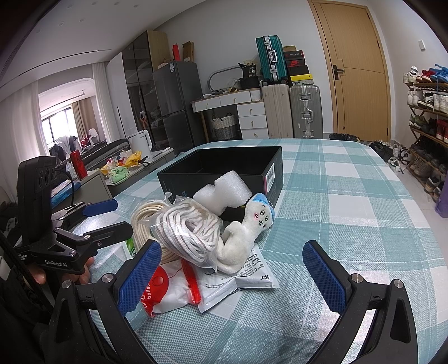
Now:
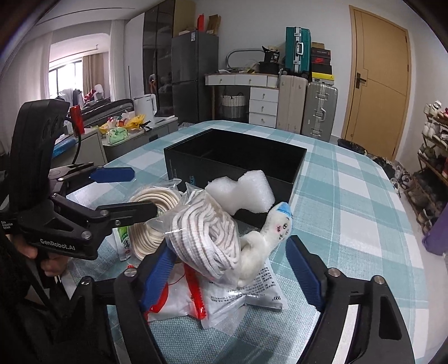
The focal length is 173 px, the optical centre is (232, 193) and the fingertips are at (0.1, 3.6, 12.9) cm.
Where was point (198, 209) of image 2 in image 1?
[180, 209]
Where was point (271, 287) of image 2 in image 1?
[259, 269]
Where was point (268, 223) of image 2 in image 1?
[247, 213]
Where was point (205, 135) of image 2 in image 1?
[192, 156]
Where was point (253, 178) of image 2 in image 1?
[225, 177]
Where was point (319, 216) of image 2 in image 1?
[307, 204]
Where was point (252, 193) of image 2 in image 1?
[227, 190]
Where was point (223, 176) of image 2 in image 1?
[206, 184]
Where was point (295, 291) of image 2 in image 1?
[287, 272]
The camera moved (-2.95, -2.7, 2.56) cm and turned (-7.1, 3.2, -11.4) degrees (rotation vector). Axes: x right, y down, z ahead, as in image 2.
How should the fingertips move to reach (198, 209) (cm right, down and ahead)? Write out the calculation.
Match in image 1: (180, 209)
Lens distortion: small
With the camera's turn undone = (180, 209) rotated by (7.1, -3.2, 11.4) degrees = (169, 176)
Shift in y = 176 − 209 = -33 px
Pixels from centre = 176 − 193 = -17 px
Depth = (focal length × move down − pixels from centre × move ahead) / shift = (173 × (-2.7) − (-17) × 2.56) / (-33) = (-467.1 − (-43.52)) / (-33) = -423.58 / (-33) = 12.8 cm
Right of the camera = (x − centre x) × depth / focal length = (198 − 232) × 12.8 / 173 = -2.5 cm
Down from the camera = (y − centre y) × depth / focal length = (209 − 193) × 12.8 / 173 = 1.2 cm
From the fingertips = (right, down, depth) − fingertips = (-2.5, 1.2, 12.8) − (0.1, 3.6, 12.9) = (-2.6, -2.4, -0.1) cm
Is that point where the fingertips would close? no
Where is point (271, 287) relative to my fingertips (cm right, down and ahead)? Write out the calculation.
Match in image 1: (259, 269)
Lens distortion: too large to triangulate
Depth ≈ 13.2 cm
Right of the camera ≈ 3.4 cm
Down from the camera ≈ 8.1 cm
From the fingertips = (right, down, depth) − fingertips = (3.4, 8.1, 13.2) − (0.1, 3.6, 12.9) = (3.3, 4.5, 0.3) cm
Is that point where the fingertips would close? no
